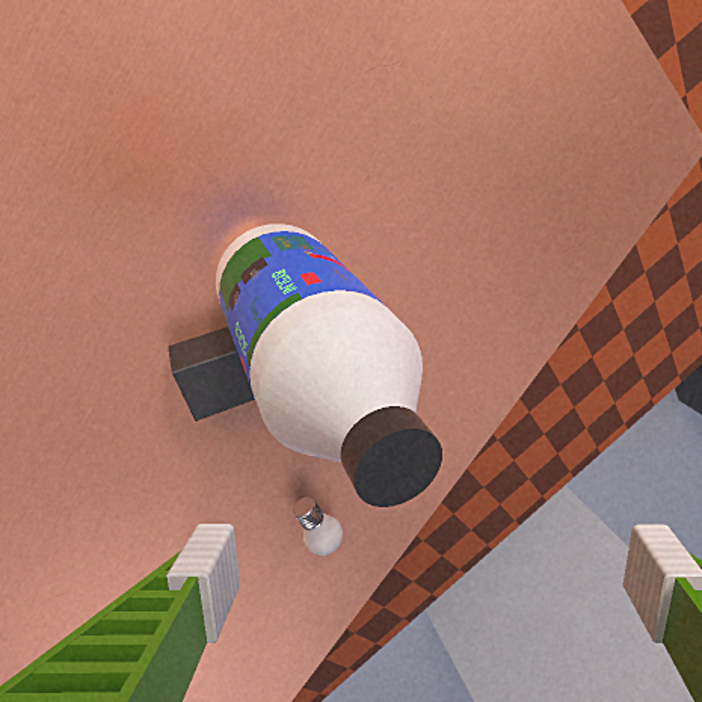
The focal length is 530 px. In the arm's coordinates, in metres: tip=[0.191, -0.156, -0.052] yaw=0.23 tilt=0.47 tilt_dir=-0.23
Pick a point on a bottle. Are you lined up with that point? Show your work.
Bottle: pixel (328, 363)
Spot straight below the gripper: (384, 475)
Offset right in the picture ~ -0.005 m
Offset up in the picture ~ 0.022 m
Picture right, in the arm's axes = (cos(yaw), sin(yaw)) = (cos(0.23), sin(0.23)) = (0.974, 0.228)
Picture up, in the arm's axes = (-sin(yaw), cos(yaw)) = (-0.228, 0.974)
Move = offset right * picture right + offset up * picture up = -0.005 * (0.974, 0.228) + 0.022 * (-0.228, 0.974) = (-0.010, 0.020) m
New position = tip + move = (0.191, -0.156) + (-0.010, 0.020) = (0.181, -0.136) m
Length of the move = sqrt((-0.010)**2 + 0.020**2) = 0.022 m
Lined up (within 0.02 m)? 0.022 >= 0.02, so no
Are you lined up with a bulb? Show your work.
Bulb: pixel (317, 527)
Spot straight below the gripper: (384, 475)
Offset right in the picture ~ 0.008 m (as if seen from straight overhead; perspective puts the point's pixel left of the landing spot)
Offset up in the picture ~ -0.173 m
Picture right, in the arm's axes = (cos(yaw), sin(yaw)) = (cos(0.23), sin(0.23)) = (0.974, 0.228)
Picture up, in the arm's axes = (-sin(yaw), cos(yaw)) = (-0.228, 0.974)
Move = offset right * picture right + offset up * picture up = 0.008 * (0.974, 0.228) + (-0.173) * (-0.228, 0.974) = (0.047, -0.167) m
New position = tip + move = (0.191, -0.156) + (0.047, -0.167) = (0.238, -0.323) m
Length of the move = sqrt(0.047**2 + (-0.167)**2) = 0.173 m
Lined up (within 0.02 m)? 0.173 >= 0.02, so no
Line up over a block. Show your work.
Block: pixel (210, 373)
Spot straight below the gripper: (384, 475)
Offset right in the picture ~ -0.040 m
Offset up in the picture ~ -0.031 m (as if seen from straight overhead; perspective puts the point's pixel above the landing spot)
Picture right, in the arm's axes = (cos(yaw), sin(yaw)) = (cos(0.23), sin(0.23)) = (0.974, 0.228)
Picture up, in the arm's axes = (-sin(yaw), cos(yaw)) = (-0.228, 0.974)
Move = offset right * picture right + offset up * picture up = -0.040 * (0.974, 0.228) + (-0.031) * (-0.228, 0.974) = (-0.032, -0.039) m
New position = tip + move = (0.191, -0.156) + (-0.032, -0.039) = (0.159, -0.195) m
Length of the move = sqrt((-0.032)**2 + (-0.039)**2) = 0.050 m
Already lined up (within 0.02 m)? 0.050 >= 0.02, so no
